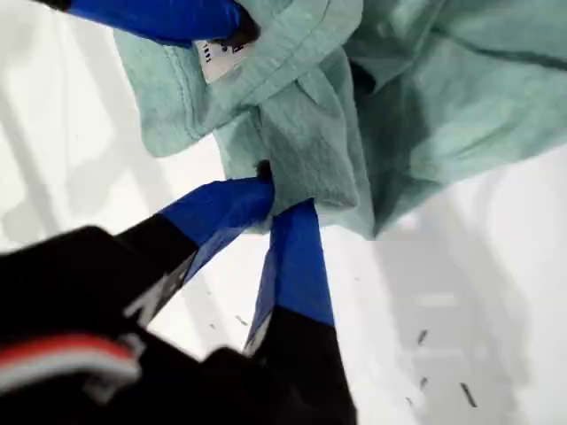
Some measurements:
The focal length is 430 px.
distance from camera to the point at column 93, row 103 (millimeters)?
Roughly 337 mm.
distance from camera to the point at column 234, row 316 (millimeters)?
Roughly 354 mm.
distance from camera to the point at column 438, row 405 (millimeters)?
Roughly 299 mm.
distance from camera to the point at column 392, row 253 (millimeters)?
Roughly 270 mm.
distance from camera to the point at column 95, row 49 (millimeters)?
Roughly 317 mm.
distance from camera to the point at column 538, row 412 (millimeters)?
Roughly 265 mm.
